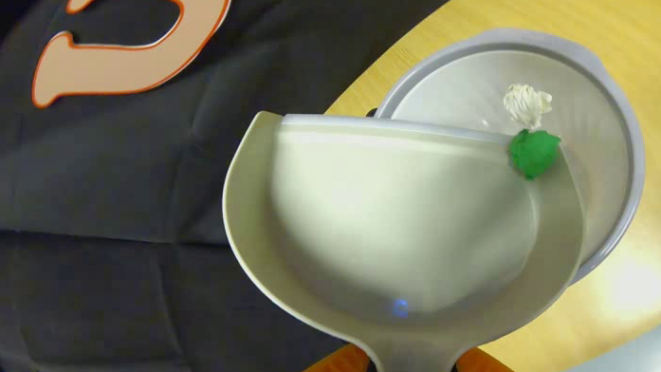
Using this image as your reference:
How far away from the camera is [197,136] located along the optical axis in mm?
403

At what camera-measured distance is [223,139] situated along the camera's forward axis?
0.43m

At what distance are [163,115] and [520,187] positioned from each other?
388mm

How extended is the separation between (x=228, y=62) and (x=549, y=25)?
0.44m

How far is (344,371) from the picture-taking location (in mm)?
99

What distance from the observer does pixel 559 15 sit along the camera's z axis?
0.931 feet

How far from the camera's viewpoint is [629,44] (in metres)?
0.21

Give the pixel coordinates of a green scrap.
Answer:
(534,151)

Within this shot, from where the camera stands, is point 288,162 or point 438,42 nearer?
point 288,162

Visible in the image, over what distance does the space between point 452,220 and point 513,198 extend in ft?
0.14

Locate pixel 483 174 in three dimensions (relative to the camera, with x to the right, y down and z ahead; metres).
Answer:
(0.090, -0.010, 0.164)

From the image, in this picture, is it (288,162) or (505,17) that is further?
(505,17)

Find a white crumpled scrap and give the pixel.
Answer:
(525,101)

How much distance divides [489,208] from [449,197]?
2.6 cm

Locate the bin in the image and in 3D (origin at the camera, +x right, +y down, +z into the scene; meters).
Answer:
[616, 144], at (0.202, -0.043, 0.146)

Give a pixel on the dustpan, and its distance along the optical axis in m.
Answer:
[408,220], 0.163 m

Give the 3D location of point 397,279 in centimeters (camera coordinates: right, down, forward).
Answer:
(3.5, 5.6, 15.1)

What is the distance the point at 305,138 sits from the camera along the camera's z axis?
0.19 m

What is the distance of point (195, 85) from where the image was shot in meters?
0.33

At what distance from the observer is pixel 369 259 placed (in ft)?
0.52
